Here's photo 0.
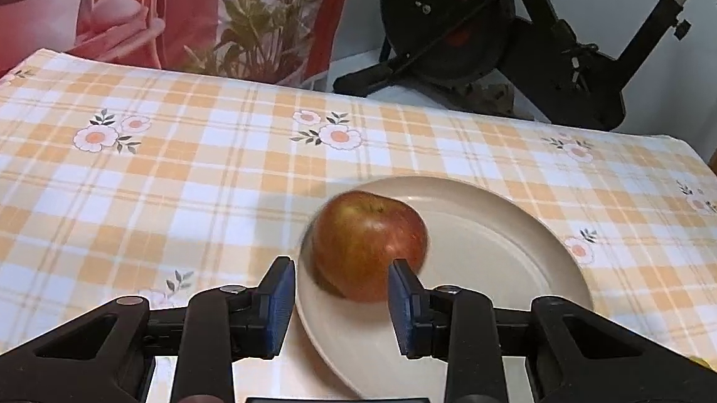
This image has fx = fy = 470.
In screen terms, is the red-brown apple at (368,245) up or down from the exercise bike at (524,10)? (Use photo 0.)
down
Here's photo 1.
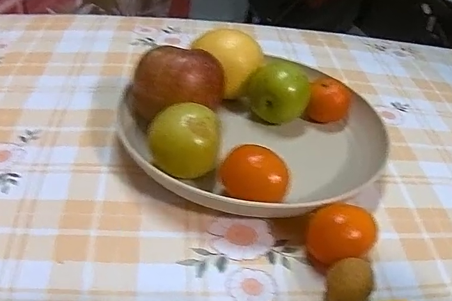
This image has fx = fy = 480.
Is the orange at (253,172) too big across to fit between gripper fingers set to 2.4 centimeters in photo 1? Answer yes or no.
yes
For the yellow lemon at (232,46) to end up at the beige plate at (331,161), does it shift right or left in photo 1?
right
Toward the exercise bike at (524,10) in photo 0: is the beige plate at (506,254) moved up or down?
up
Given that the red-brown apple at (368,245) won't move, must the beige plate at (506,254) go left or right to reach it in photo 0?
left
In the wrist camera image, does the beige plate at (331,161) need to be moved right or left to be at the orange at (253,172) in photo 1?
left
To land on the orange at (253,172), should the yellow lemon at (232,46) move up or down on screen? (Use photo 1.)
down
